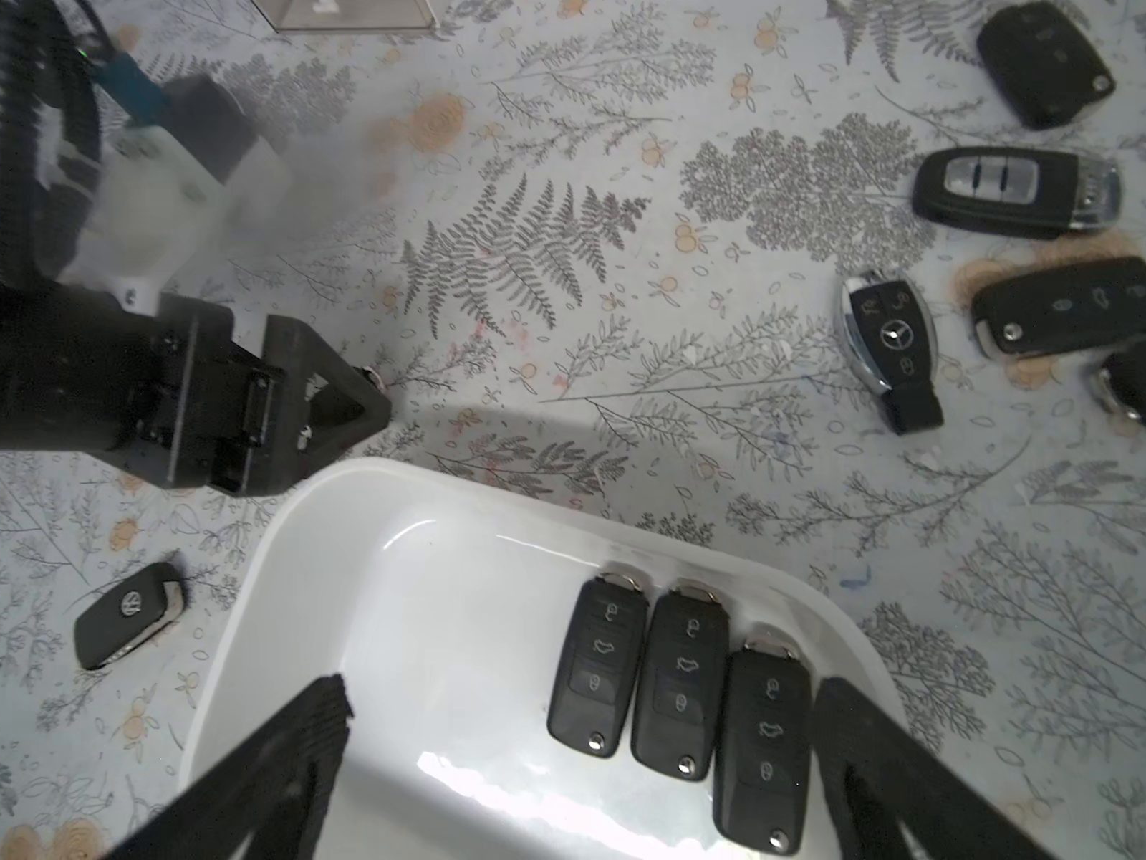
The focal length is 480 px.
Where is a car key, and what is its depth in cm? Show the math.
Pixel: (687, 637)
Edges: (640, 676), (722, 687)
Span in the image = √((722 − 640)² + (687 − 676)²) = 83 px
Real span ≈ 3.3 cm
Distance from the camera = focal length × real span / span in the image = 480 × 3.3 / 83 = 19.1 cm
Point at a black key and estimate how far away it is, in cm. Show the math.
Pixel: (1084, 306)
Edges: (1063, 266), (1078, 349)
Span in the image = √((1078 − 1063)² + (349 − 266)²) = 84 px
Real span ≈ 3.4 cm
Distance from the camera = focal length × real span / span in the image = 480 × 3.4 / 84 = 19.4 cm
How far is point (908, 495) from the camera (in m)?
0.21
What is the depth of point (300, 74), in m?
0.37
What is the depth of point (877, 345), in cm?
21.6
